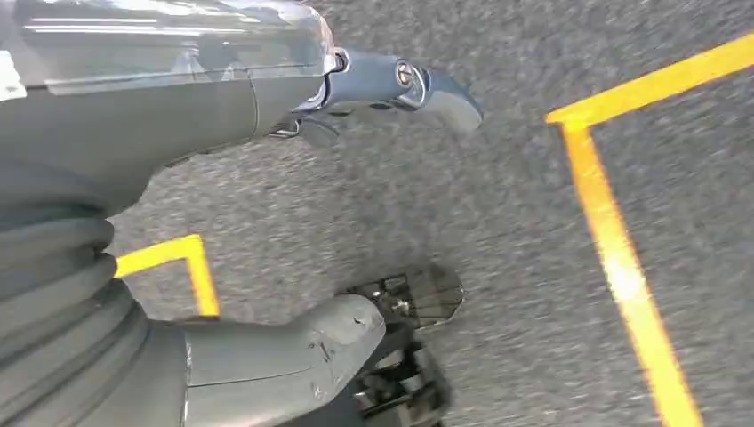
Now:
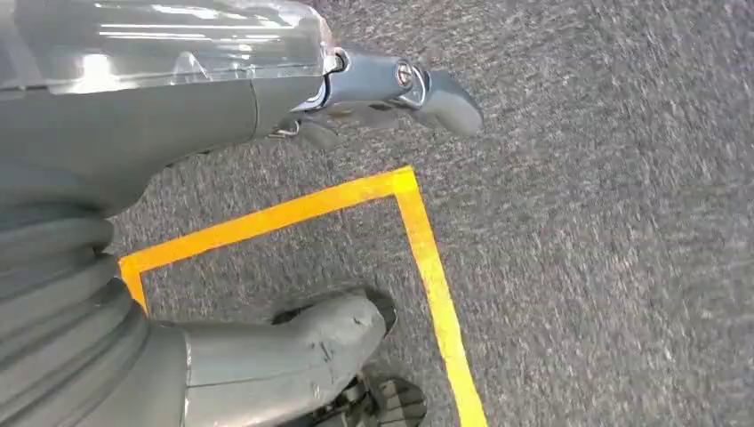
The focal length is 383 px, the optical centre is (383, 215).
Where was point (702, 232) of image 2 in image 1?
out of view
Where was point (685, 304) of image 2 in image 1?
out of view
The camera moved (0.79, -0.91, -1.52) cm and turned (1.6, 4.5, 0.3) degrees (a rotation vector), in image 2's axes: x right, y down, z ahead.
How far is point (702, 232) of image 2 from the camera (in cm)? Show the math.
In image 1: out of view, so can't triangulate
Estimated depth ≈ 33.8 cm
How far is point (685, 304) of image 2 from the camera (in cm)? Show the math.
In image 1: out of view, so can't triangulate
Estimated depth ≈ 33.8 cm
